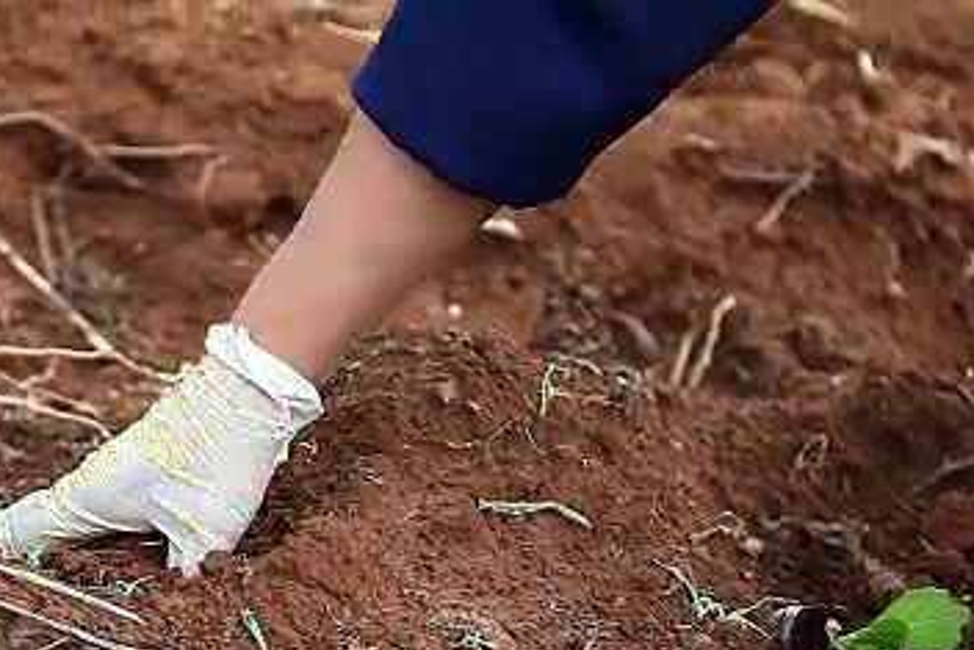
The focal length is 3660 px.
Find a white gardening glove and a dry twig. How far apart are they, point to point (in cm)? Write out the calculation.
White gardening glove: pixel (175, 463), depth ≈ 174.9 cm
Dry twig: pixel (87, 145), depth ≈ 223.6 cm
Offset in the image plane ≈ 22.3 cm
Depth offset = 223.6 − 174.9 = 48.7 cm
Total distance = √(offset in the image plane² + depth offset²) = √(22.3² + 48.7²) = 53.6 cm
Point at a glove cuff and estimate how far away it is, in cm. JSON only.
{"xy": [264, 372], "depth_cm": 174.7}
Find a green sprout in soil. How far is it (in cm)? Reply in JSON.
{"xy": [903, 643], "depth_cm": 169.7}
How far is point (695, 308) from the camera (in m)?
2.122
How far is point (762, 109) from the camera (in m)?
2.262
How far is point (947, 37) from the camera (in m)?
2.337
